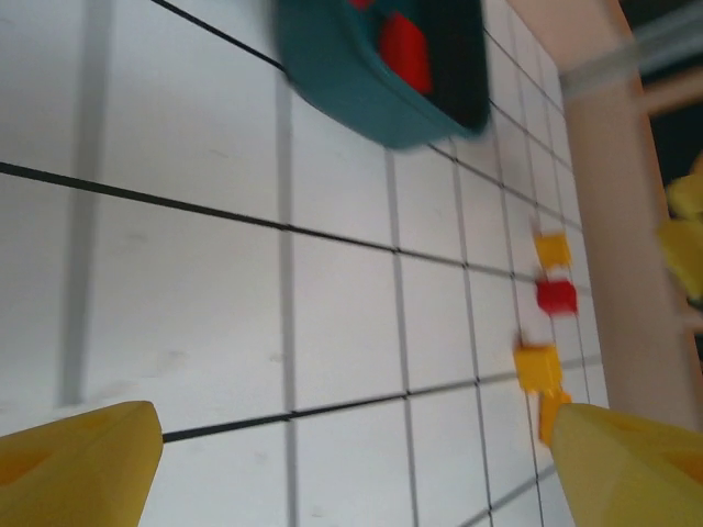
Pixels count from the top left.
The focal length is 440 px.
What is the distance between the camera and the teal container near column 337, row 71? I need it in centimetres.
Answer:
23.4 centimetres
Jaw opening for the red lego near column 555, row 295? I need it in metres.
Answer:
0.041 metres
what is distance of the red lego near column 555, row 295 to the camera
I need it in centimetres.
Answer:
48.3 centimetres
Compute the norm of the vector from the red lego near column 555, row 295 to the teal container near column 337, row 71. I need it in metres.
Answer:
0.370 metres
